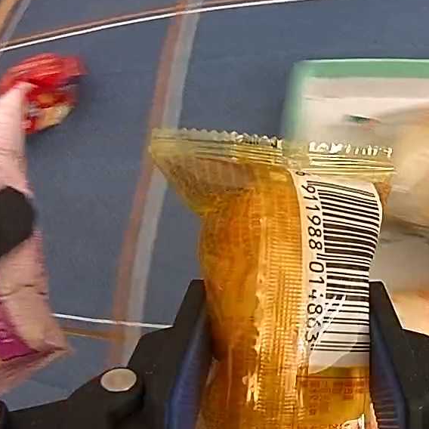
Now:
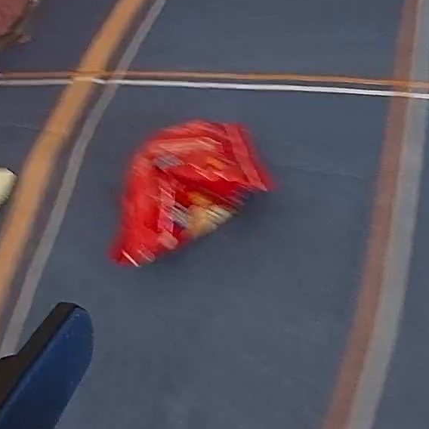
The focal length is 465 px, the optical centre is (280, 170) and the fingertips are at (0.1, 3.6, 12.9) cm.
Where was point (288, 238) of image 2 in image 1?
[104, 115]
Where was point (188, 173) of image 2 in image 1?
[41, 88]
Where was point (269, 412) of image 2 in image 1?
[92, 232]
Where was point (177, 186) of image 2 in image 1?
[35, 97]
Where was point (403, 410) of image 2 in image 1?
[177, 211]
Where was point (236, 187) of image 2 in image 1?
[70, 89]
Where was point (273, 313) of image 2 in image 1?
[93, 164]
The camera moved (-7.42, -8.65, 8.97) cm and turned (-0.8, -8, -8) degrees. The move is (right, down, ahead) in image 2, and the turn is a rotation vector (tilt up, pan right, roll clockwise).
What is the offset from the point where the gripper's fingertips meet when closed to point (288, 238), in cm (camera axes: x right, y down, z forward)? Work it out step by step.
Match in image 1: (104, 115)
Lens distortion: noticeable, but triangulation still works here
Corrected for the turn = (104, 115) rotated by (0.8, 8, 8) degrees = (184, 92)
Disparity in y = 92 - 238 = -146 px
Pixels from centre = 92 - 170 = -78 px
Depth = (focal length * move down - pixels from centre * move ahead) / disparity = (465 * (-8.65) - (-78) * 8.97) / (-146) = (-4022.25 - (-699.66)) / (-146) = -3322.59 / (-146) = 22.8 cm
Right of the camera = (x - centre x) * depth / focal length = (288 - 280) * 22.8 / 465 = 0.4 cm
Down from the camera = (y - centre y) * depth / focal length = (238 - 170) * 22.8 / 465 = 3.3 cm
From the fingertips = (right, down, depth) - fingertips = (0.4, 3.3, 22.8) - (0.1, 3.6, 12.9) = (0.3, -0.3, 9.9) cm
Would the fingertips close on that exact spot? no
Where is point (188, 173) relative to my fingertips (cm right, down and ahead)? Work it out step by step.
Match in image 1: (41, 88)
Lens distortion: too large to triangulate
Estimated depth ≈ 19.9 cm
Right of the camera = (x - centre x) * depth / focal length = (188 - 280) * 19.9 / 465 = -3.9 cm
Down from the camera = (y - centre y) * depth / focal length = (173 - 170) * 19.9 / 465 = 0.1 cm
From the fingertips = (right, down, depth) - fingertips = (-3.9, 0.1, 19.9) - (0.1, 3.6, 12.9) = (-4.0, -3.5, 7.0) cm
Would the fingertips close on that exact spot? no
